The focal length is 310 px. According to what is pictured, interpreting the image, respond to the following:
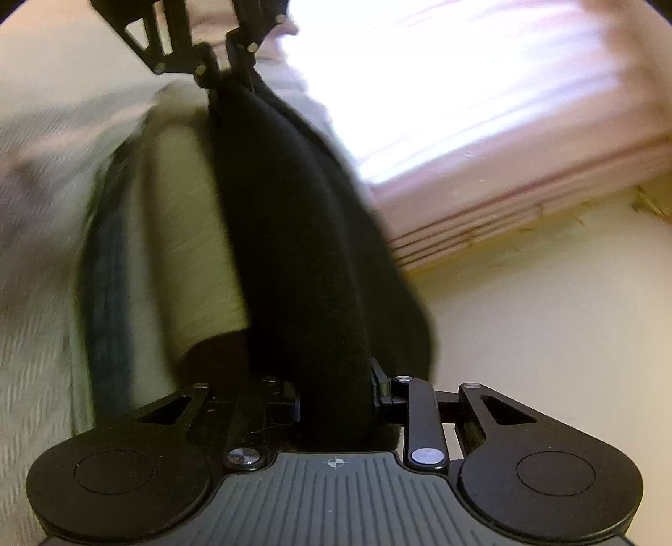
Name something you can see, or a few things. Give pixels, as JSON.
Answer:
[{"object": "black garment", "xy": [294, 252]}, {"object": "pink curtain", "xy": [483, 126]}, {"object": "white herringbone bedspread", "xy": [29, 336]}]

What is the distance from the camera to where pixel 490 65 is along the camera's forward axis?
1.037 m

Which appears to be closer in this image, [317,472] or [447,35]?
[317,472]

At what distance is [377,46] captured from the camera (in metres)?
1.153

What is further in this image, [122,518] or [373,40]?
[373,40]

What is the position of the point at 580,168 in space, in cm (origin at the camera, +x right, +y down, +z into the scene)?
(125.5, -61.4, 110.0)

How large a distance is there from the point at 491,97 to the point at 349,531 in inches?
65.18

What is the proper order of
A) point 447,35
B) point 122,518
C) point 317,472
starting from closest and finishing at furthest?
1. point 122,518
2. point 317,472
3. point 447,35

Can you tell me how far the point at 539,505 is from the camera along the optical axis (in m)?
0.037

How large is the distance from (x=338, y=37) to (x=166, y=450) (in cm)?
168.8

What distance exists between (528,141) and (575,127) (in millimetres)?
287

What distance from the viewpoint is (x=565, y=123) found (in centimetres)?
104.0

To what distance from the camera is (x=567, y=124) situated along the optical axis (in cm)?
104.0

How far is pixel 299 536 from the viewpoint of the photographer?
38mm

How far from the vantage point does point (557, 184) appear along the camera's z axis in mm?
1217

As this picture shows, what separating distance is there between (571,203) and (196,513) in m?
1.840

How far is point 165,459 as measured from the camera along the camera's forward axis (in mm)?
53

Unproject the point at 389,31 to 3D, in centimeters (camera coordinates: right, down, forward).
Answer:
(29.1, -121.8, 108.4)
